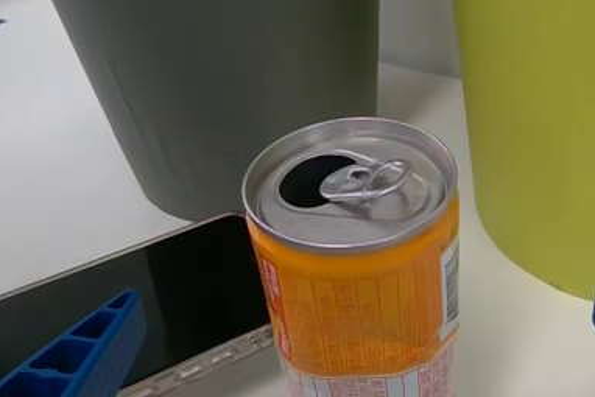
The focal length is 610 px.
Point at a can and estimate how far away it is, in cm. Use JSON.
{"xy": [357, 252], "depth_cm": 13.0}
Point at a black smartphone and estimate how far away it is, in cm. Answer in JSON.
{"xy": [200, 301], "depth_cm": 24.2}
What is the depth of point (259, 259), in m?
0.145
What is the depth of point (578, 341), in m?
0.257
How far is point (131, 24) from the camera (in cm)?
27.0
